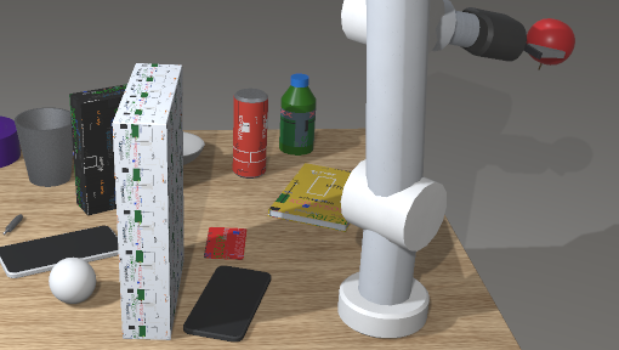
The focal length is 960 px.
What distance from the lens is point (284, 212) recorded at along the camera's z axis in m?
1.393

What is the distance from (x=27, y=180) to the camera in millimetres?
1466

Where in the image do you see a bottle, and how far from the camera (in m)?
(297, 117), 1.572 m

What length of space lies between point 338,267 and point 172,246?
26.5 centimetres

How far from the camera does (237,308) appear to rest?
116.9 cm

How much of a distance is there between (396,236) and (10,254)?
0.522m

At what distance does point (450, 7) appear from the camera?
116.6cm

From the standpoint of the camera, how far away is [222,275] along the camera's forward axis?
1.235m

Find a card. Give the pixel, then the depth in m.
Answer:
(225, 243), 1.324 m

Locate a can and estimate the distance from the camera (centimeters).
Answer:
[250,133], 147.5 centimeters

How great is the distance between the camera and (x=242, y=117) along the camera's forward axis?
57.73 inches

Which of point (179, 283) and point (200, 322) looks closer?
point (200, 322)

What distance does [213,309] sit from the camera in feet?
3.819

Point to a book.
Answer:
[313, 198]

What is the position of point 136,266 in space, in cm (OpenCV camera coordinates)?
(-19.4, 10.3, 107.0)

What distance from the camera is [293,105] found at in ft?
5.132

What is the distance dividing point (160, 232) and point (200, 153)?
545 mm

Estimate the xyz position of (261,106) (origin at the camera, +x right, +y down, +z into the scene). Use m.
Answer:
(-0.073, -0.104, 1.462)

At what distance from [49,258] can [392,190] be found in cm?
47.8
